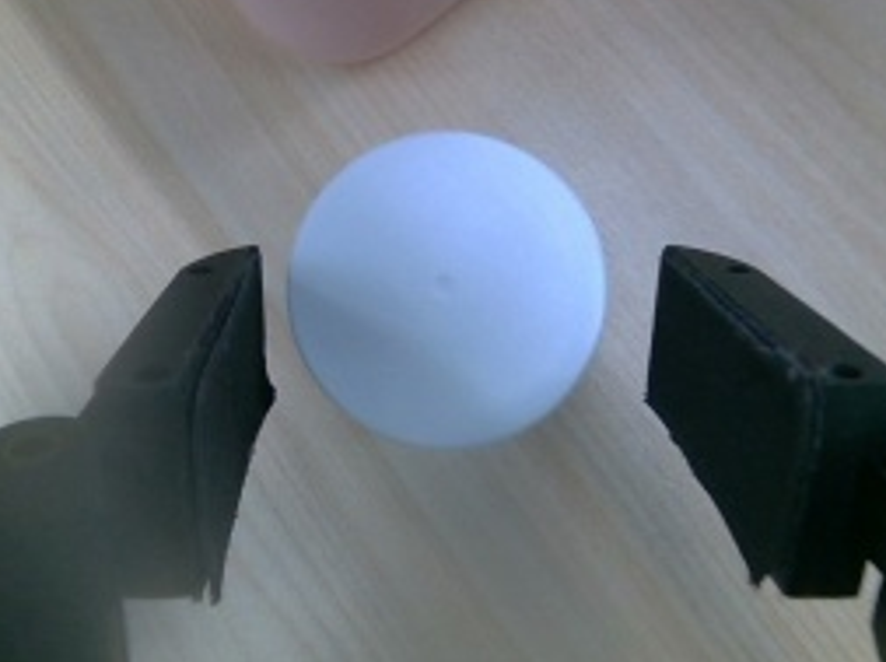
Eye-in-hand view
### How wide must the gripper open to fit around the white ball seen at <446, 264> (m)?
0.040 m

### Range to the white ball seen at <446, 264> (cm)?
9.6 cm

